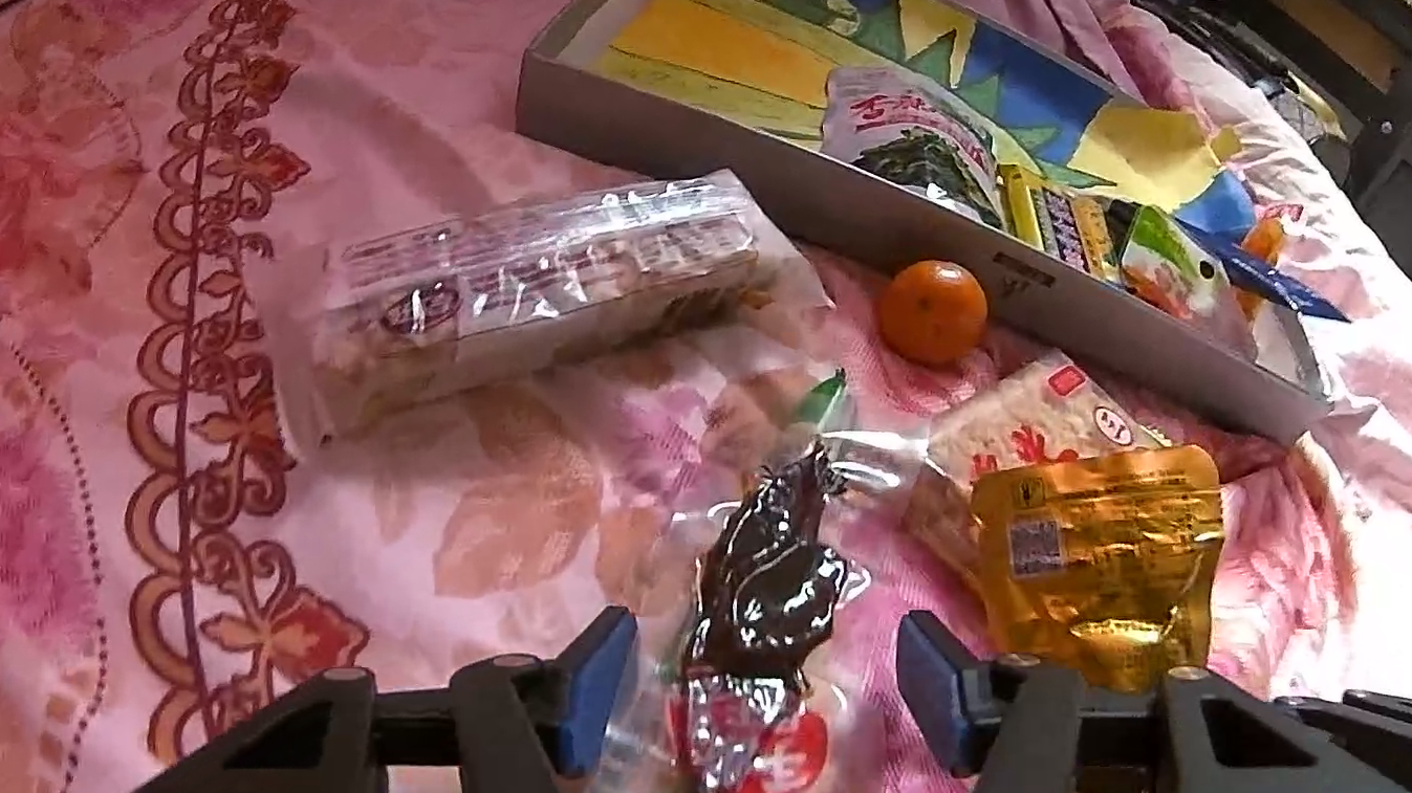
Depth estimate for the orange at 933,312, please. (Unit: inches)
9.4
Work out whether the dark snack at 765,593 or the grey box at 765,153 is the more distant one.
grey box
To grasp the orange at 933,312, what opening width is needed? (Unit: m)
0.035
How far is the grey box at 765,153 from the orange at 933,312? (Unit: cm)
7.4
